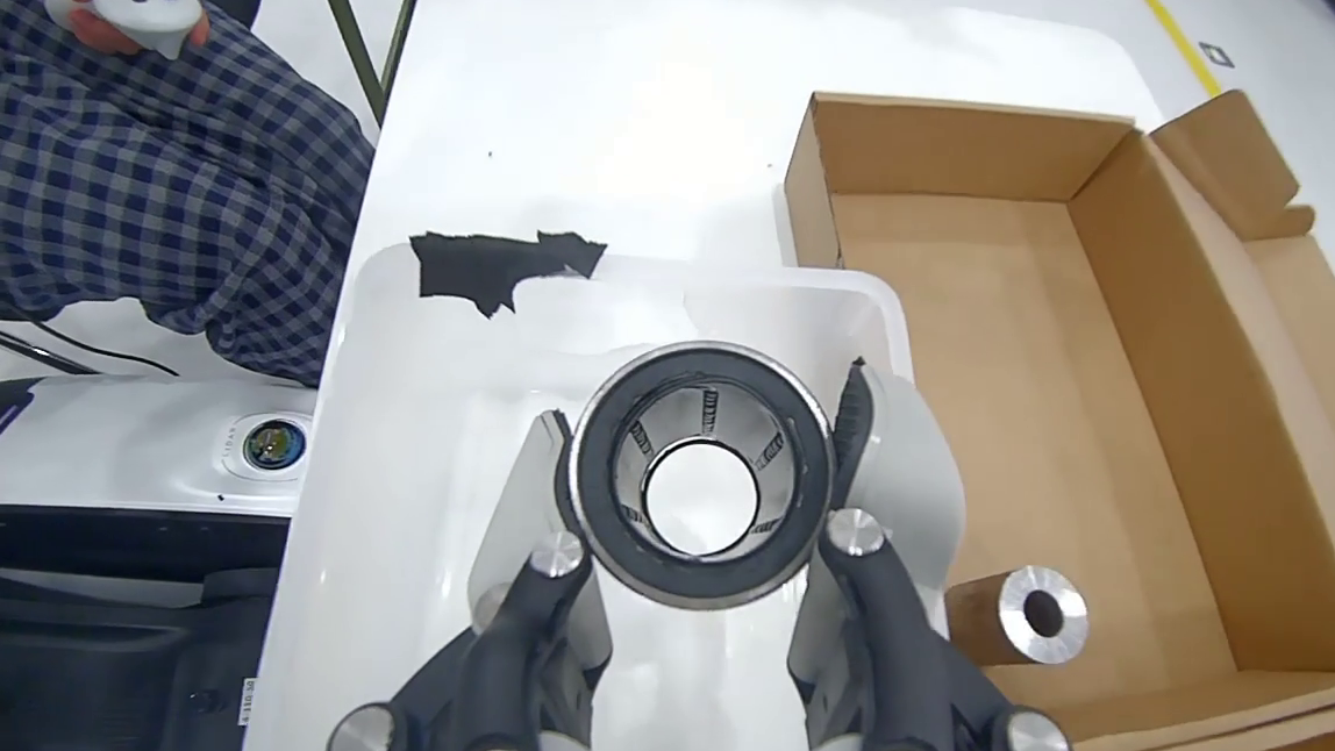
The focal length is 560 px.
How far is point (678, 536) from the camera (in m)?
0.261
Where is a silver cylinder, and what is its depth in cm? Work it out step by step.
Position in the image: (1026, 615)
Edge pixels: (1016, 569), (1018, 664)
Apparent size = √((1018 − 1016)² + (664 − 569)²) = 95 px
True size ≈ 3.6 cm
Depth = focal length × true size / apparent size = 560 × 3.6 / 95 = 21.2 cm
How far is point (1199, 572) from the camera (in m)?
0.279
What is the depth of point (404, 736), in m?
0.067
